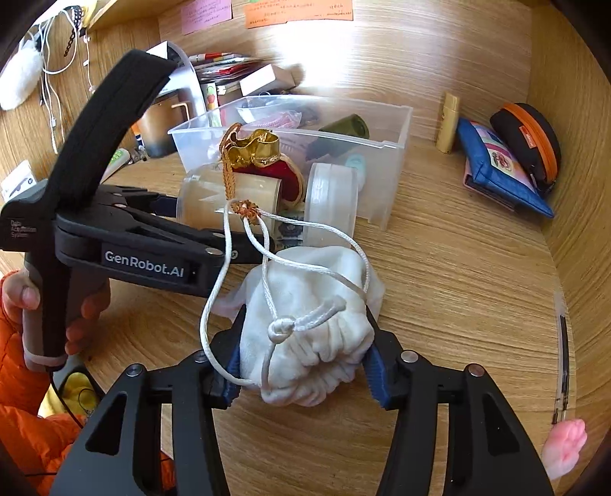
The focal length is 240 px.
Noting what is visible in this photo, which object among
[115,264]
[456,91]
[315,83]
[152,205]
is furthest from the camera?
[315,83]

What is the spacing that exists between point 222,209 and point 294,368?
0.106 m

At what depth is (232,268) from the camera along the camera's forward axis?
0.175 m

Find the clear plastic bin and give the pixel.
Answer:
(386, 152)

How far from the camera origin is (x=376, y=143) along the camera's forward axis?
14.6 cm

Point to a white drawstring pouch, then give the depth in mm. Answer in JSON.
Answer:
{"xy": [309, 336], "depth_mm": 82}

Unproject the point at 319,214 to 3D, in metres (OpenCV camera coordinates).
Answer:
(0.009, -0.024, 0.138)

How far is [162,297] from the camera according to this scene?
0.156 m

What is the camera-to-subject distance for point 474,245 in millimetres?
181

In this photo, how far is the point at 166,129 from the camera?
0.310m

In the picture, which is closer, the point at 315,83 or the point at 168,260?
the point at 168,260

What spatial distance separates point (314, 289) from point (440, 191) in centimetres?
22.7

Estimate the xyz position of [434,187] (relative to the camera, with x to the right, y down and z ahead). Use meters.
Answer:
(0.156, -0.079, 0.242)

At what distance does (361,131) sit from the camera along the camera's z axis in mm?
257

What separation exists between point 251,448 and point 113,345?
12.7 cm

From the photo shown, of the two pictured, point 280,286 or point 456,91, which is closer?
point 280,286

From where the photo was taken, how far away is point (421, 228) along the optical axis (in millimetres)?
197

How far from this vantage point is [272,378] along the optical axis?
0.078 meters

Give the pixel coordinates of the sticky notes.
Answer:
(298, 12)

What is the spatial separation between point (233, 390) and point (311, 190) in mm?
114
